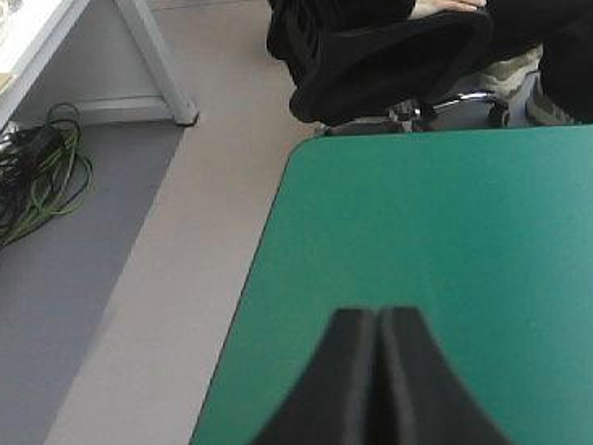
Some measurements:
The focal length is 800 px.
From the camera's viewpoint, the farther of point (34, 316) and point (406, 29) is point (34, 316).
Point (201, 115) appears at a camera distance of two hundred forty-one centimetres.
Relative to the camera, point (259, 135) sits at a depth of two hundred twenty-seven centimetres.
